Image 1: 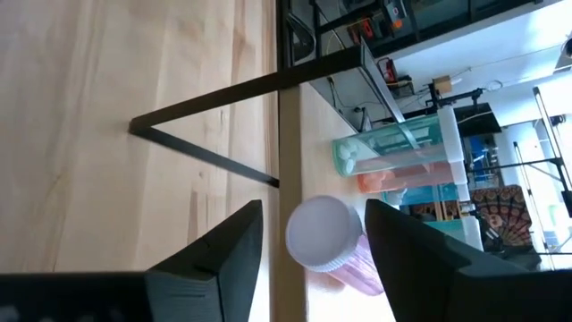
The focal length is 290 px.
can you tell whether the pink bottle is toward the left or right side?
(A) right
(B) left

A

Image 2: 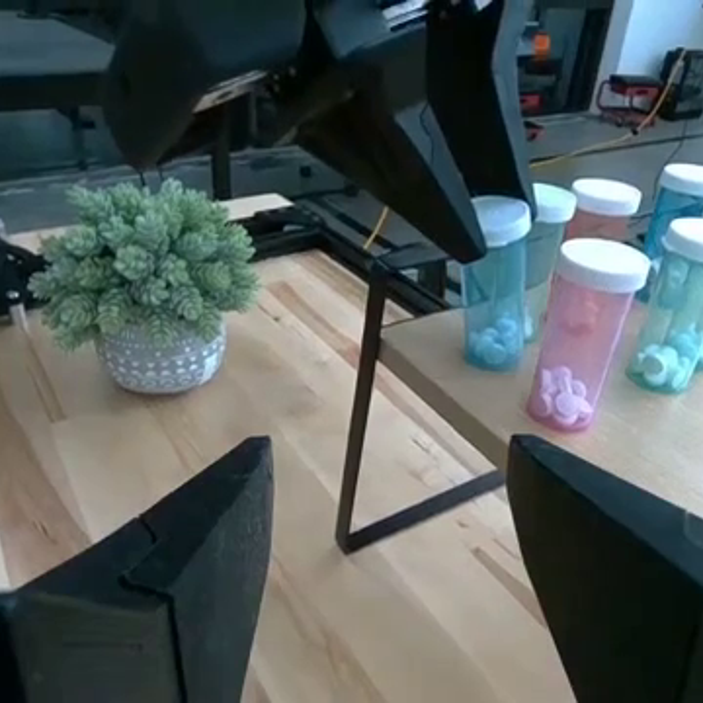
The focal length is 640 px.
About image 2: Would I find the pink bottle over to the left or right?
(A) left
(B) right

B

